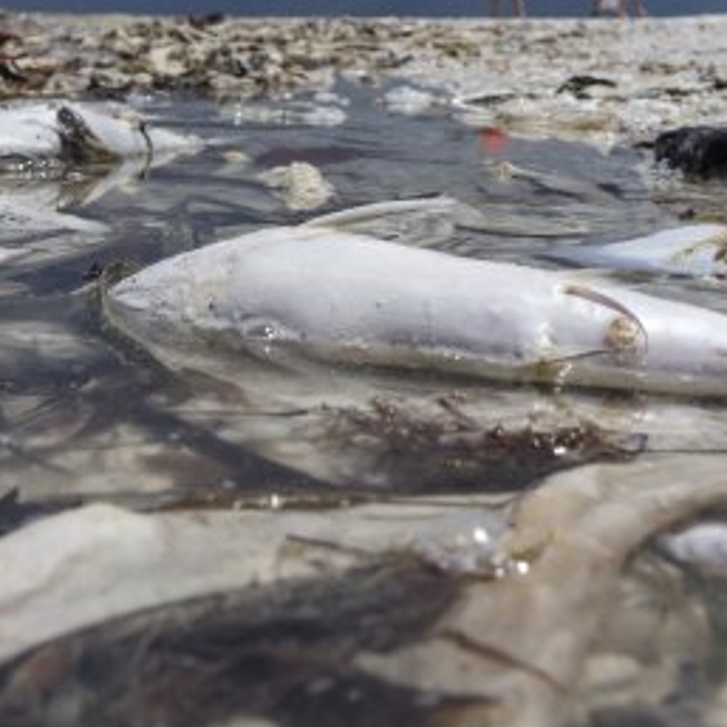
> What is the Euclidean distance between the dark clump of seaweed located at x=476, y=448 and the point at x=72, y=654 in cm?
17.9 cm
> How far do you reckon the point at x=86, y=677 is from the dead fish located at x=530, y=329 in cm?
27.2 cm
> As seen in the photo, which lies farther from the camera: the point at x=298, y=677 or the dead fish located at x=530, y=329?
the dead fish located at x=530, y=329
> In three-dimensional space, how far apart are the point at x=298, y=677 and the point at x=516, y=295 in cm?
26.3 cm
